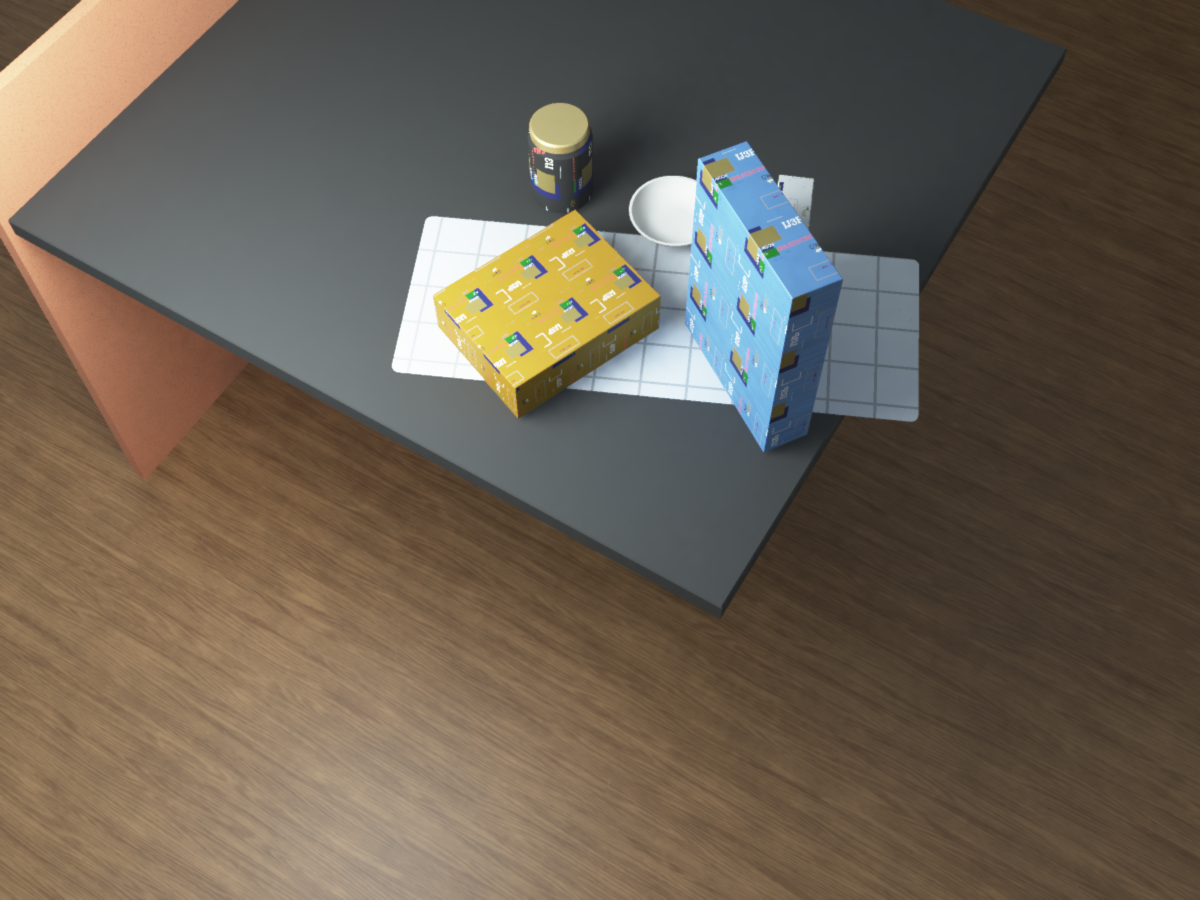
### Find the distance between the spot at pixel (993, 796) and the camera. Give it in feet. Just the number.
6.8

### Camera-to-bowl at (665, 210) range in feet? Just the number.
5.9

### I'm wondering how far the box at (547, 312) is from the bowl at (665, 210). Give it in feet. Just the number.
0.8

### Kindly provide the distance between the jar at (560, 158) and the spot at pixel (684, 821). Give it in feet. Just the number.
3.2

